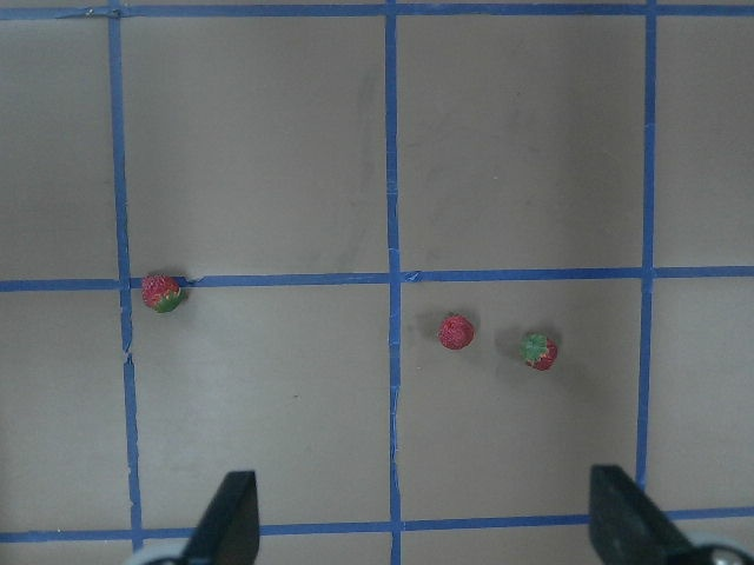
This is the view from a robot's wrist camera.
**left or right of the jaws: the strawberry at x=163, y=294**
left

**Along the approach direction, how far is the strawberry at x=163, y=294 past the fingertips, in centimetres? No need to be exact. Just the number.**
31

